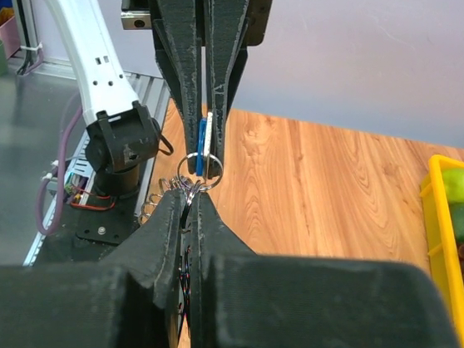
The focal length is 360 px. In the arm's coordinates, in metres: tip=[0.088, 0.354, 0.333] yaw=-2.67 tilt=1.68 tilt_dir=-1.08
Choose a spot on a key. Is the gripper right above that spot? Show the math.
Key: pixel (202, 140)
Going straight down, the gripper lands: below the image
Error right in the image ≈ 0.009 m
Error up in the image ≈ 0.013 m
Image right, in the arm's axes = (cos(yaw), sin(yaw)) = (cos(-2.67), sin(-2.67)) = (-0.891, -0.454)
Image up, in the arm's axes = (-sin(yaw), cos(yaw)) = (0.454, -0.891)
Move = error right × image right + error up × image up = 0.009 × (-0.891, -0.454) + 0.013 × (0.454, -0.891) = (-0.002, -0.016) m
Target = tip + move = (0.088, 0.354) + (-0.002, -0.016) = (0.086, 0.338) m
Length of the move = √((-0.002)² + (-0.016)²) = 0.016 m
Lined up (within 0.02 m)? 0.016 < 0.02, so yes
